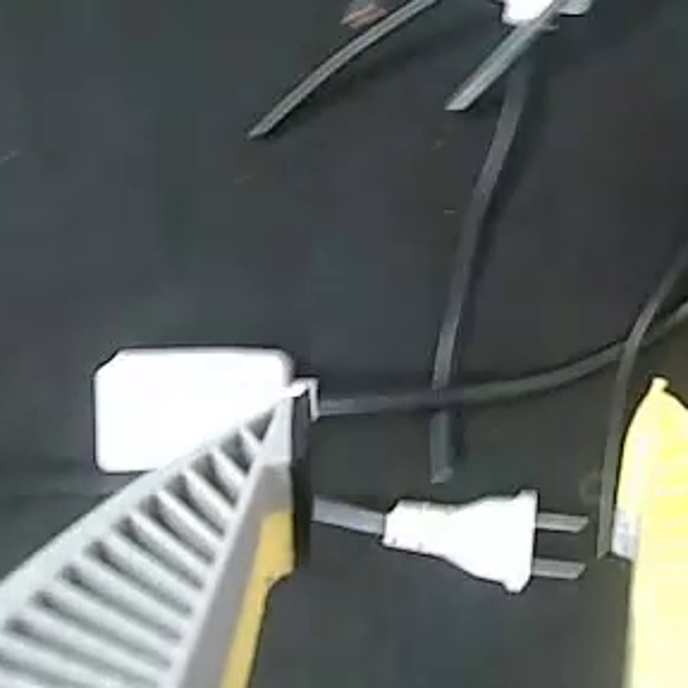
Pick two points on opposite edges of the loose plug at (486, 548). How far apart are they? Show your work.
Real size ≈ 2.1 cm
Edge pixels: (481, 499), (489, 578)
Size in the image = √((489 - 481)² + (578 - 499)²) = 79 px
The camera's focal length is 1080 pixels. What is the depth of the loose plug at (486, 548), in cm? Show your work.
Depth = focal length · real size / size in the image = 1080 · 2.1 / 79 = 28.7 cm
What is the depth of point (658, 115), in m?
0.317
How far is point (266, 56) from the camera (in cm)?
32.8
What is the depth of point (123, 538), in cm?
10.2
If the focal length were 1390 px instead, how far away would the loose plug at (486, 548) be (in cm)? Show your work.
Depth = focal length · real size / size in the image = 1390 · 2.1 / 79 = 36.9 cm
